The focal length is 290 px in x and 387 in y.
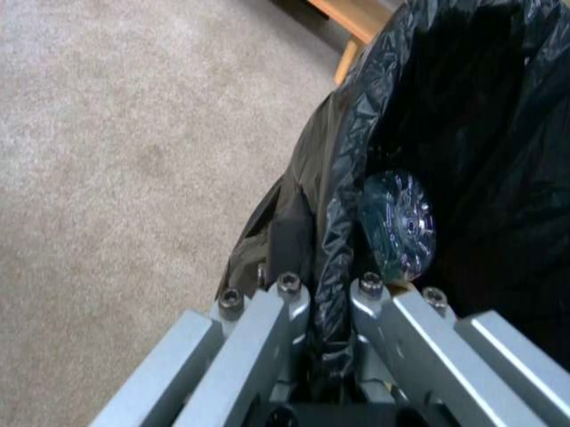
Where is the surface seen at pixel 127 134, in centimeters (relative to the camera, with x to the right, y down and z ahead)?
(-32.6, -12.4, 60.0)

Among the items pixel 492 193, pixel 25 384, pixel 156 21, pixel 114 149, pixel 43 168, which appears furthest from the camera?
pixel 156 21

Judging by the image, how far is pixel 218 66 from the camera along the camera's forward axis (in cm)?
81.3

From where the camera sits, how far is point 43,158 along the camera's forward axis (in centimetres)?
51.4

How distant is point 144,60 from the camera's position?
0.72 m

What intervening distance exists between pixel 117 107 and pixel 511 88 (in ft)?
2.25

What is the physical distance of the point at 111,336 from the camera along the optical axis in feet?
1.40

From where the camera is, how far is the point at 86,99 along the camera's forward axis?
60.5 cm

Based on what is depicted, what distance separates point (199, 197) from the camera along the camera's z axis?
58.9 cm

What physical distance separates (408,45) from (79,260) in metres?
0.52

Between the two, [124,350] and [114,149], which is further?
[114,149]

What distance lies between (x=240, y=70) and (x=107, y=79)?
13.46 inches

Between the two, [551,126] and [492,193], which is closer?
[551,126]

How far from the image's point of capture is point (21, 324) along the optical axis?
39.5 cm

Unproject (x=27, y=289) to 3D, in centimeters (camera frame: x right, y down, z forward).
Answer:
(-37.3, 8.2, 41.5)

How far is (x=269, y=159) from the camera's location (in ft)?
2.33

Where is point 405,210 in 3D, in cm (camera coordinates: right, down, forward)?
(7.7, -0.2, 18.5)

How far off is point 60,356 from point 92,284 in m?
0.09

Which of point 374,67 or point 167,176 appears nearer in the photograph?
point 374,67

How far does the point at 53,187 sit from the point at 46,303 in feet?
0.54

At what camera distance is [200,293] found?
501mm

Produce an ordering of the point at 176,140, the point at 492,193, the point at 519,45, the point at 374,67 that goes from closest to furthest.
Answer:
the point at 374,67 < the point at 519,45 < the point at 492,193 < the point at 176,140

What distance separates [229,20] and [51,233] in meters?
0.72
